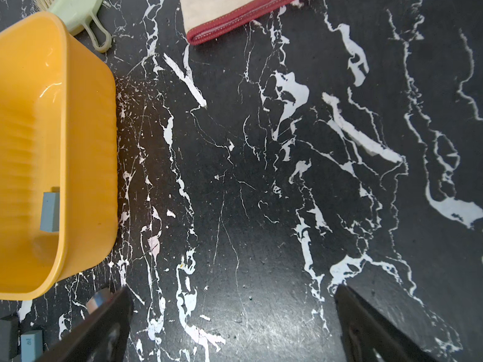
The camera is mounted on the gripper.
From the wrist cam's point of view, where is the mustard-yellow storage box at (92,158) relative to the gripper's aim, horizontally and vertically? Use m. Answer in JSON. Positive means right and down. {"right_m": -0.136, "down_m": -0.017}
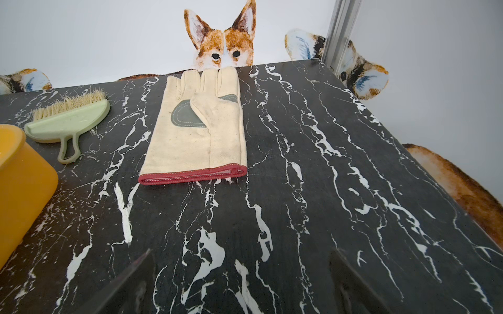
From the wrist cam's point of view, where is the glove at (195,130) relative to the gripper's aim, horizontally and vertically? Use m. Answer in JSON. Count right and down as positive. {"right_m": -0.073, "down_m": -0.007}
